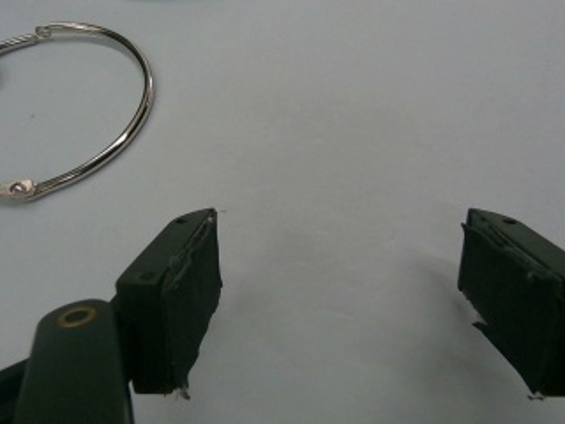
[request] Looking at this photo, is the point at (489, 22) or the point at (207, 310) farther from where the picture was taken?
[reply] The point at (489, 22)
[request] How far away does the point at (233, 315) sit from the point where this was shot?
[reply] About 0.110 m
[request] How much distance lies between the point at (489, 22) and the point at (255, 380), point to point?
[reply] About 0.171 m
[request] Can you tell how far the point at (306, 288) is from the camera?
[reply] About 0.112 m
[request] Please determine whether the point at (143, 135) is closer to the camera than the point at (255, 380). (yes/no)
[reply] No
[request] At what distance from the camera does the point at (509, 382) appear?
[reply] About 0.096 m
